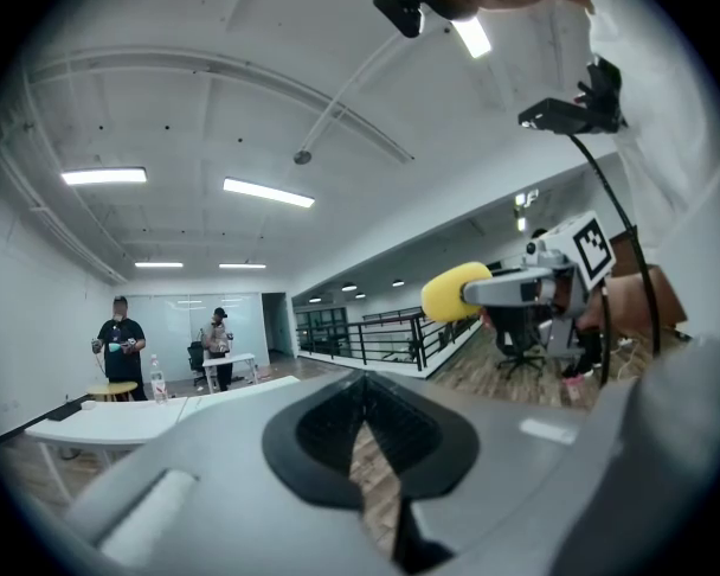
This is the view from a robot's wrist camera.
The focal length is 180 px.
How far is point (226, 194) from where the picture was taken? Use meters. approx. 2.58 meters
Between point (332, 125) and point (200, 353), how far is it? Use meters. approx. 5.38 meters
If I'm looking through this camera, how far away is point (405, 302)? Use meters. approx. 5.82 meters
